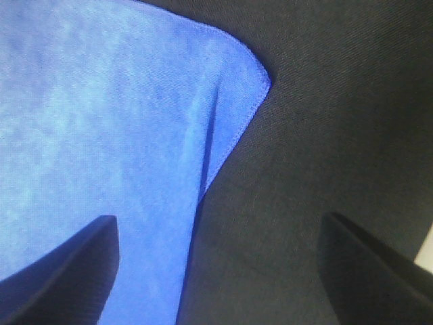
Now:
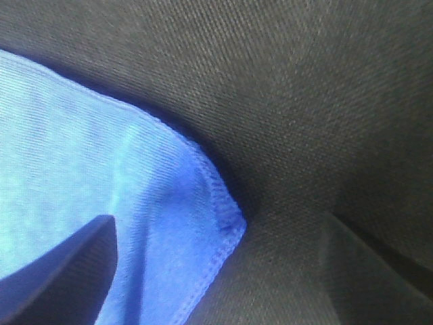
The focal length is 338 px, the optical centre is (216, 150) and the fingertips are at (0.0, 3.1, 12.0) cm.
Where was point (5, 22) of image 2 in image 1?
out of view
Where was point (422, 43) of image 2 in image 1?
out of view
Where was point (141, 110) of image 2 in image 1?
[218, 29]
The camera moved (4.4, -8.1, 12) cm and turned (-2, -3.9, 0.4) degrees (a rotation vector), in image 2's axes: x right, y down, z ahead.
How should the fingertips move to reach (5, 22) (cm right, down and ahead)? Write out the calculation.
In image 1: out of view, so can't triangulate
Depth ~ 13.1 cm
Right of the camera = (x - centre x) * depth / focal length = (5 - 216) * 13.1 / 338 = -8.2 cm
Down from the camera = (y - centre y) * depth / focal length = (22 - 150) * 13.1 / 338 = -5.0 cm
From the fingertips = (right, down, depth) - fingertips = (-8.2, -5.0, 13.1) - (0.0, 3.1, 12.0) = (-8.2, -8.1, 1.1) cm
Would closing now pinch that exact spot? no
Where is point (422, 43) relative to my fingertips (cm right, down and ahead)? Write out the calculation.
In image 1: out of view, so can't triangulate
Depth ~ 10.2 cm
Right of the camera = (x - centre x) * depth / focal length = (422 - 216) * 10.2 / 338 = 6.2 cm
Down from the camera = (y - centre y) * depth / focal length = (43 - 150) * 10.2 / 338 = -3.2 cm
From the fingertips = (right, down, depth) - fingertips = (6.2, -3.2, 10.2) - (0.0, 3.1, 12.0) = (6.2, -6.3, -1.8) cm
Would closing now pinch that exact spot? no
